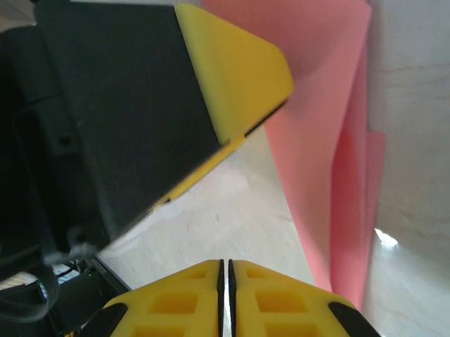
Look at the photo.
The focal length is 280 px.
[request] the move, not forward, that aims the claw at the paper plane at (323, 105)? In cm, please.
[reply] right: 3.5, up: 5.0
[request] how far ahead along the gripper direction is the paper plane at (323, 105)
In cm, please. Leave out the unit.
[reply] 3.0
